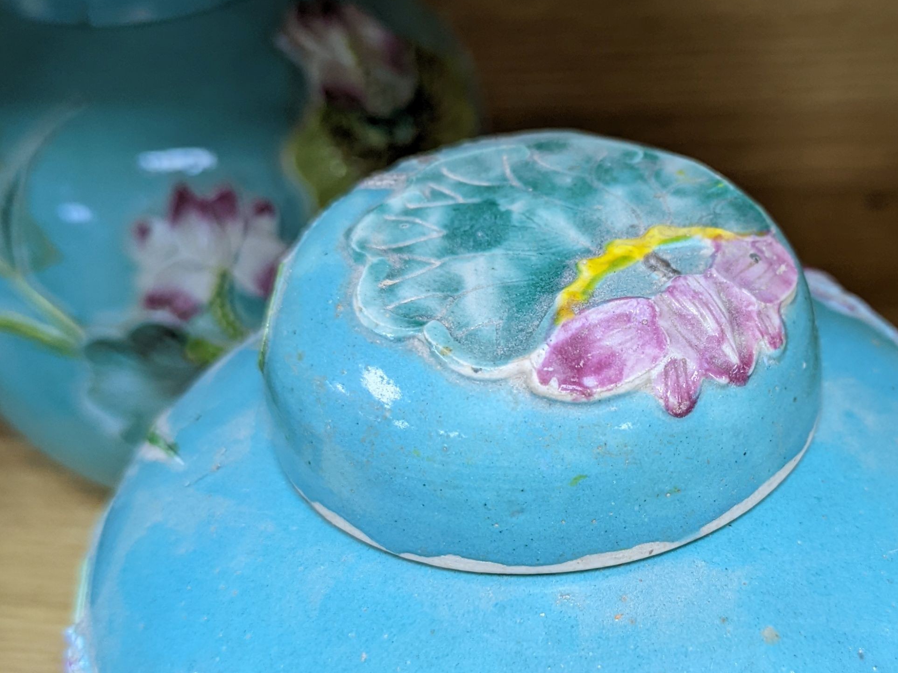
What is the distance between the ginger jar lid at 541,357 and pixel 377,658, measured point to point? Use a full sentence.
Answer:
As the crow flies, the ginger jar lid at 541,357 to pixel 377,658 is 62 millimetres.
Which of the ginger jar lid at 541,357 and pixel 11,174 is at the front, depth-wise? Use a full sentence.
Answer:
Of the two, the ginger jar lid at 541,357 and pixel 11,174, the one nearest the camera is the ginger jar lid at 541,357.
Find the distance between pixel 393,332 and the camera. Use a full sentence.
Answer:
The camera sees pixel 393,332 at a depth of 429 millimetres.
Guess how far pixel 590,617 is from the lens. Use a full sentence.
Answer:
The estimated depth of pixel 590,617 from the camera is 425 millimetres.
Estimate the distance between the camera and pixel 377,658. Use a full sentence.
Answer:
The distance from the camera to pixel 377,658 comes out to 425 millimetres.
